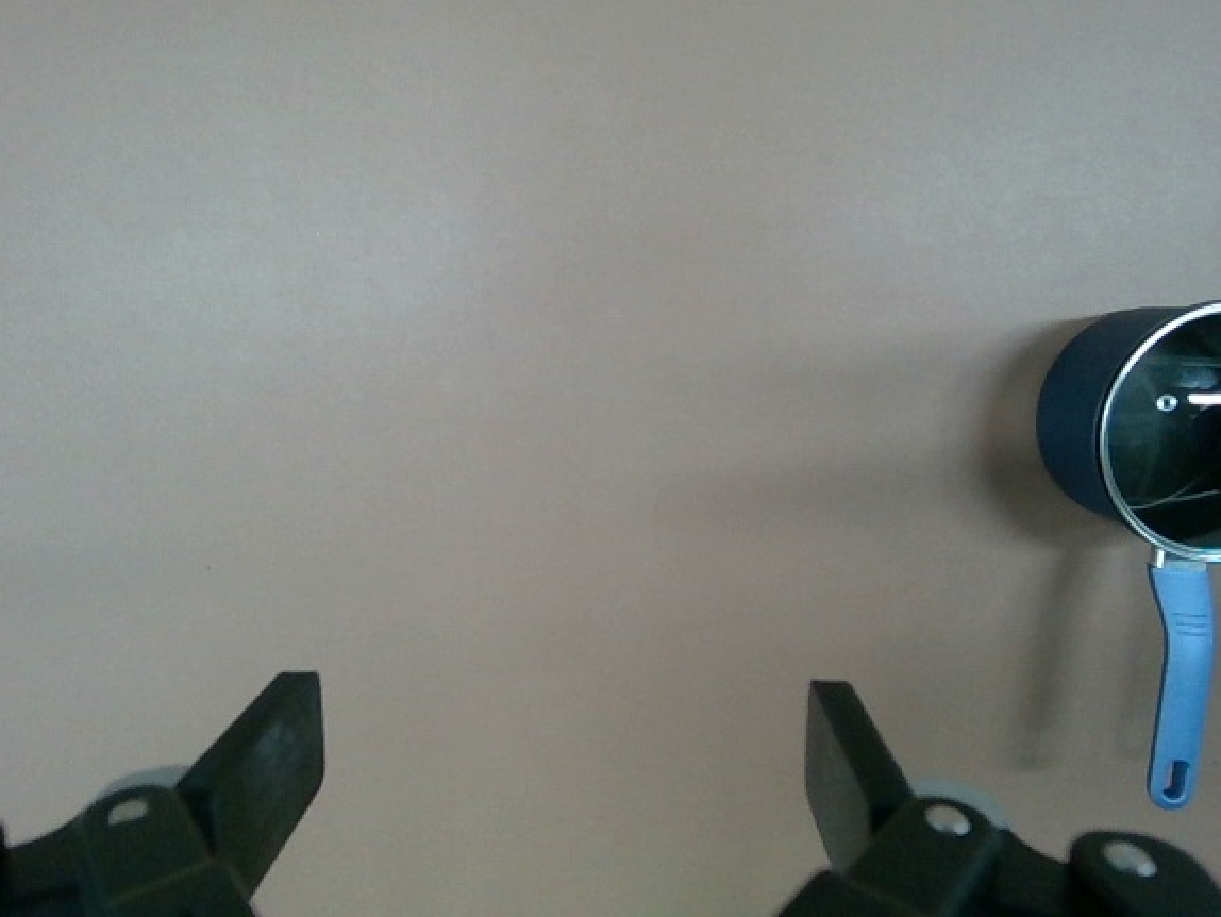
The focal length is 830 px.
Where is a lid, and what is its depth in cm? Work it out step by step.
Position in the image: (1198, 405)
Edges: (1195, 309), (1195, 556)
Size in pixels = 556 - 309 = 247 px
True size ≈ 16.7 cm
Distance from the camera = focal length × true size / size in pixels = 830 × 16.7 / 247 = 56.1 cm
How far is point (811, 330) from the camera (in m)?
0.600
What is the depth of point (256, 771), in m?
0.124
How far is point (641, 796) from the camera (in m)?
0.642
